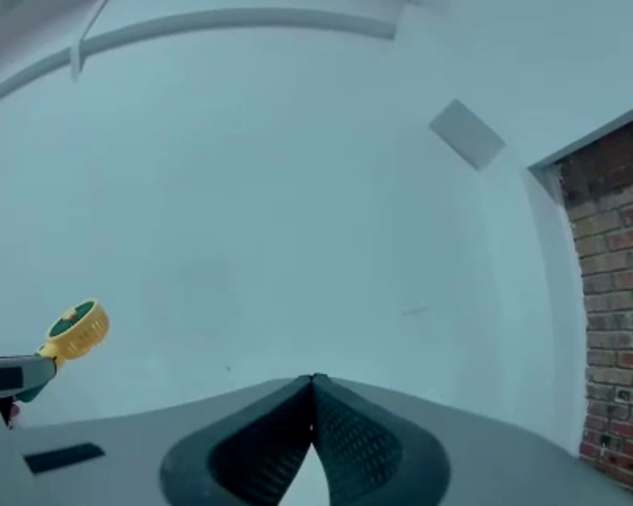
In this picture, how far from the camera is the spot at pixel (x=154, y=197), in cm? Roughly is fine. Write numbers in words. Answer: Forty-nine centimetres
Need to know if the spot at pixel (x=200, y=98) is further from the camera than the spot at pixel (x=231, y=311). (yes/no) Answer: Yes
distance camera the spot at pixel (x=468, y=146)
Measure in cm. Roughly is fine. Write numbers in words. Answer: Sixty-four centimetres
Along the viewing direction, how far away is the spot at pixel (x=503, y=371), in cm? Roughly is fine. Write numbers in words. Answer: Fifty-seven centimetres
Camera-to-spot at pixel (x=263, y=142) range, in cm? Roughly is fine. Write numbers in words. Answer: Fifty-seven centimetres
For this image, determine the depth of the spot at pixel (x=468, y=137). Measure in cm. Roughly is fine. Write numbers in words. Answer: Sixty-one centimetres
